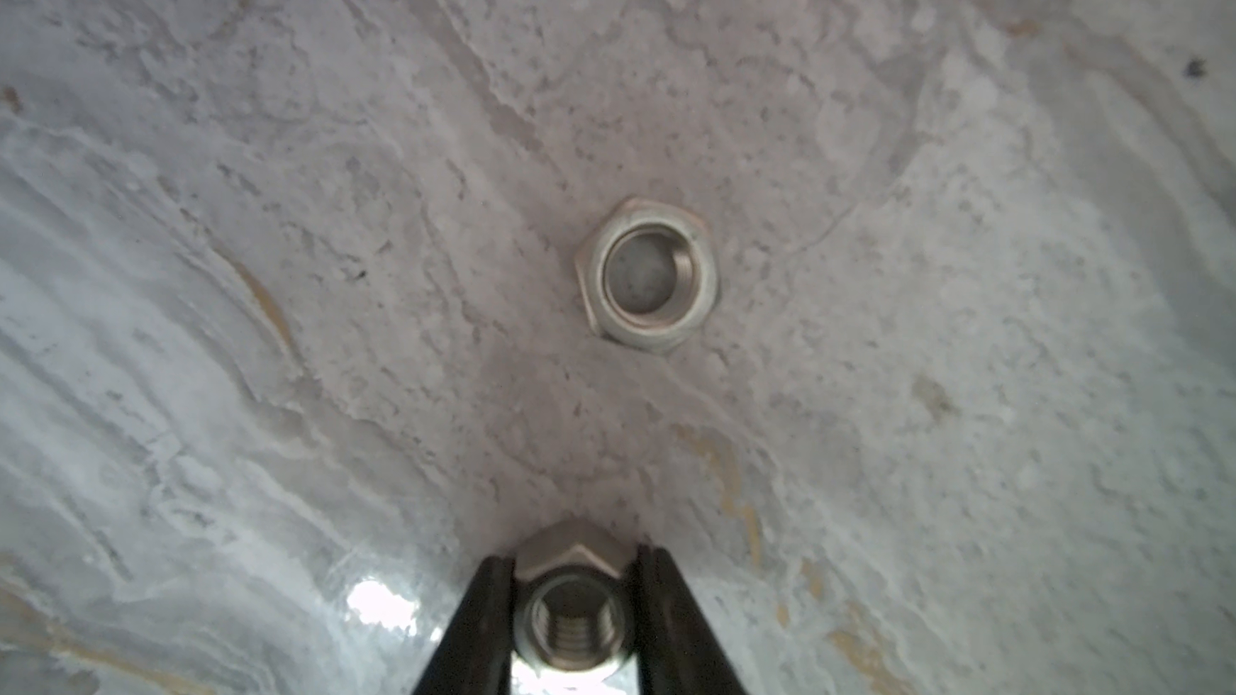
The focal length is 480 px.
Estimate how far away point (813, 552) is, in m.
0.10
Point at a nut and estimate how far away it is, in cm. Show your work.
Position in the image: (649, 327)
Edges: (576, 257), (717, 292)
Span in the image = √((717 − 576)² + (292 − 257)²) = 145 px
Physical span ≈ 2.5 cm
Distance from the camera = focal length × physical span / span in the image = 480 × 2.5 / 145 = 8.3 cm
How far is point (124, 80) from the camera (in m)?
0.09
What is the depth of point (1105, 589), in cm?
10.0
